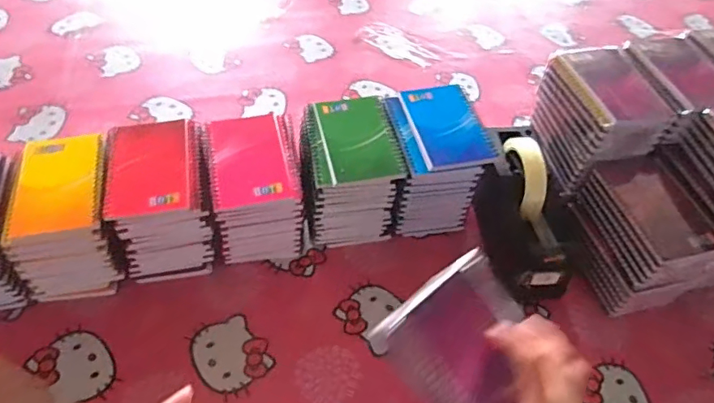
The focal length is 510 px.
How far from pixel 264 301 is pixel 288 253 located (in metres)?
0.063

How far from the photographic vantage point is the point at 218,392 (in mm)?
514

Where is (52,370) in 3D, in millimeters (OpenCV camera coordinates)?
(-310, 172, 519)

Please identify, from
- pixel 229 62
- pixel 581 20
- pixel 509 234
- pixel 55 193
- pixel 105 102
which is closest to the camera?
pixel 55 193

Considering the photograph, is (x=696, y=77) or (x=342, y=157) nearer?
(x=342, y=157)

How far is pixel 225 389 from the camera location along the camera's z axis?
0.517m

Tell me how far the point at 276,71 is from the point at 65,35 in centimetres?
36.9

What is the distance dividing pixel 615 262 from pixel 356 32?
1.924 ft

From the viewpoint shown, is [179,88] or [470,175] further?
[179,88]

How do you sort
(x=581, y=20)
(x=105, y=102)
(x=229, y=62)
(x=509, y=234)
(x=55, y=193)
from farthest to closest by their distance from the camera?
(x=581, y=20) > (x=229, y=62) > (x=105, y=102) > (x=509, y=234) > (x=55, y=193)

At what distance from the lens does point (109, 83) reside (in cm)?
79.4

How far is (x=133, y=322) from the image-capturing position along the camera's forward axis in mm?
556

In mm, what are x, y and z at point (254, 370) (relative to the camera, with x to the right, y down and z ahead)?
(-107, 176, 533)

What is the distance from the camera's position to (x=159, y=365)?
1.742 ft

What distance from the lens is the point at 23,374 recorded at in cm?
51.5

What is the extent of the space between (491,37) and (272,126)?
0.523 m

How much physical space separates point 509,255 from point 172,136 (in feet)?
1.329

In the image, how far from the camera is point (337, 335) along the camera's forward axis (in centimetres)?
56.3

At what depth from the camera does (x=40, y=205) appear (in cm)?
50.3

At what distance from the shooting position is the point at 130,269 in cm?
56.9

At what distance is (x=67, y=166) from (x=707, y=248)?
681 mm

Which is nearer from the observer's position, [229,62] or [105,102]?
[105,102]

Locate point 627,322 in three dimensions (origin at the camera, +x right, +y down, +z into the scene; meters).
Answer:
(0.311, 0.139, 0.586)
